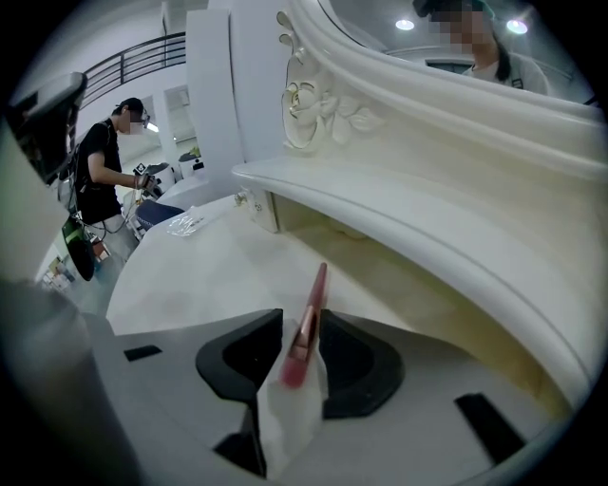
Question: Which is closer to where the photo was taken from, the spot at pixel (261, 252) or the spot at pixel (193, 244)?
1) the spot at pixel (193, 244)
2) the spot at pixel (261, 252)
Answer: 2

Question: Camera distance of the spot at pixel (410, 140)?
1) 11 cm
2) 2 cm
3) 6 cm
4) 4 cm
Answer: 1

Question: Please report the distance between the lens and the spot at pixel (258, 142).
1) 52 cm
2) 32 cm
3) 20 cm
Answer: 1

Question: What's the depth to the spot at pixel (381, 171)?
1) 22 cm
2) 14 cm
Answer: 2

